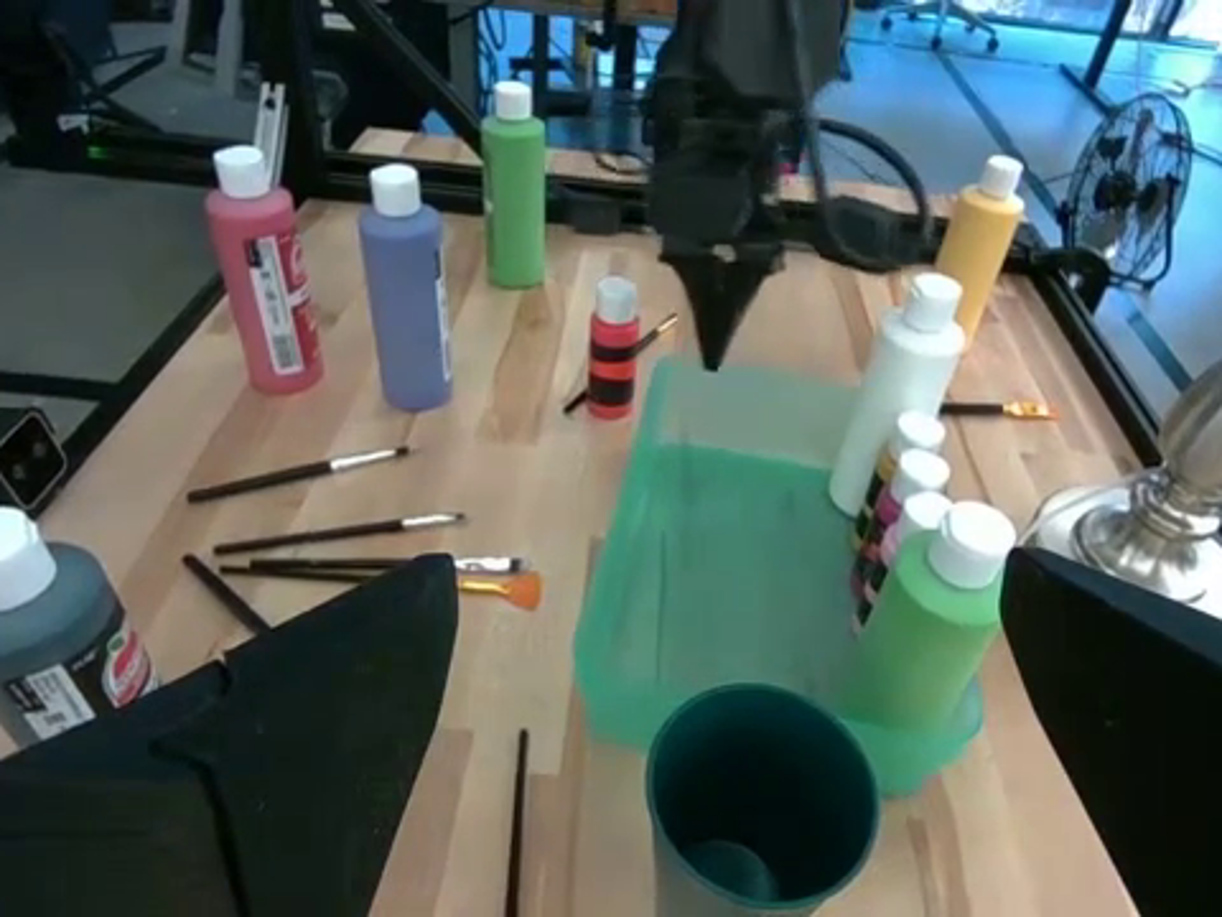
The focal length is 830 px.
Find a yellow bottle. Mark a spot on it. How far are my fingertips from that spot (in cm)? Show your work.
Where the fingertips would meet: at (751, 593), depth: about 10.9 cm
Yellow bottle: at (986, 217), depth: about 62.3 cm
Ahead = object depth - fingertip depth = 62.3 - 10.9 = 51.4 cm
Right of the fingertips: about 22.9 cm
Down from the fingertips: about -19.7 cm
Straight-line distance = sqrt(ahead^2 + right^2 + down^2) = sqrt(51.4^2 + 22.9^2 + (-19.7)^2) = 59.6 cm
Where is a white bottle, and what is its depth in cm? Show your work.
Location: (917, 347)
Edges: (863, 381), (936, 411)
Apparent size = sqrt((936 - 863)^2 + (411 - 381)^2) = 79 px
Physical size: about 4.5 cm
Distance = focal length * physical size / apparent size = 830 * 4.5 / 79 = 47.3 cm
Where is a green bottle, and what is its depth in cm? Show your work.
Location: (515, 131)
Edges: (514, 82), (514, 286)
Apparent size = 286 - 82 = 204 px
Physical size: about 16.3 cm
Distance = focal length * physical size / apparent size = 830 * 16.3 / 204 = 66.3 cm
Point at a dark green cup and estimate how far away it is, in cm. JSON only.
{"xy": [759, 780], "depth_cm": 34.3}
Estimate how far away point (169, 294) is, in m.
2.17
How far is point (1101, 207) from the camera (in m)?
2.48
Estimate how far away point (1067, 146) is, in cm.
362.7
